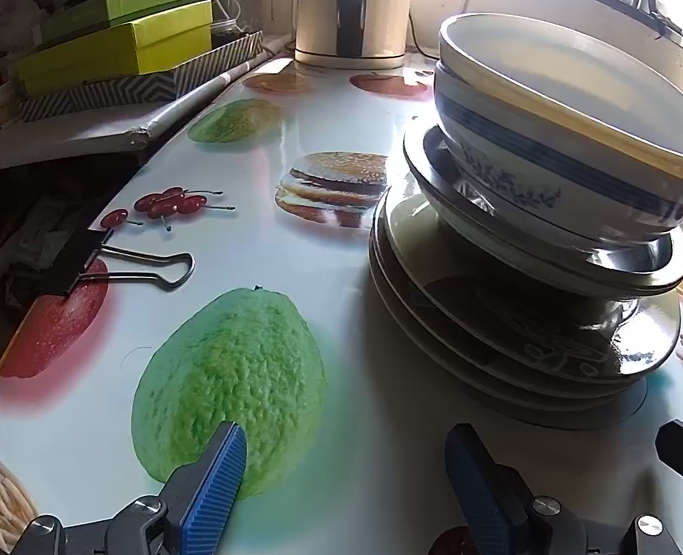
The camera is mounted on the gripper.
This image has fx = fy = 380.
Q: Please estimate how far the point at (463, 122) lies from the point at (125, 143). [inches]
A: It's about 12.6 inches.
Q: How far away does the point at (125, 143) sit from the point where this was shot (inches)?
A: The depth is 11.9 inches.
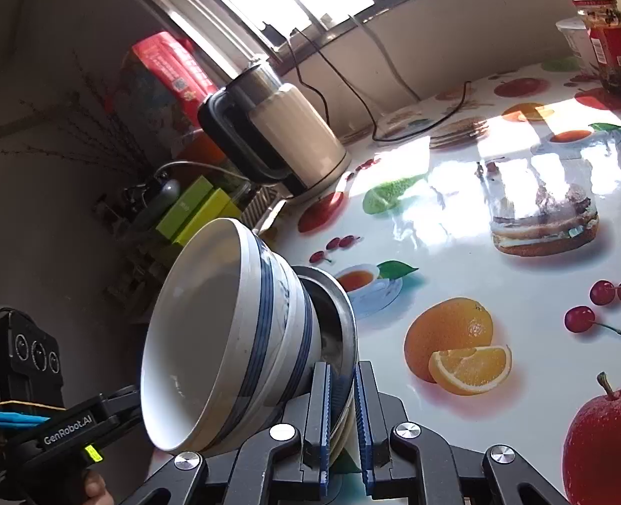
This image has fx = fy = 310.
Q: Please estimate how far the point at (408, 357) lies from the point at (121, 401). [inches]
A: It's about 7.3 inches.
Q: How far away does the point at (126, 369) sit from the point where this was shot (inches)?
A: The depth is 35.3 inches.
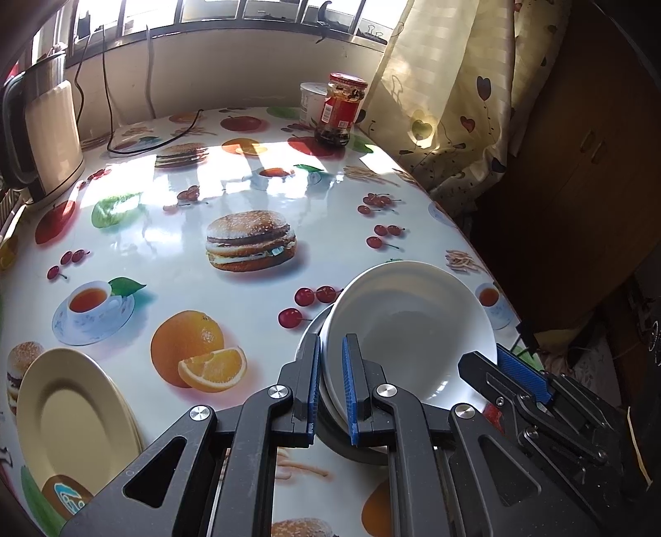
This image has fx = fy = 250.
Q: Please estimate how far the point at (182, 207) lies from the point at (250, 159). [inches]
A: It's about 5.4 inches.
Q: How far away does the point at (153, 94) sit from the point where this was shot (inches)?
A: The depth is 13.9 inches.
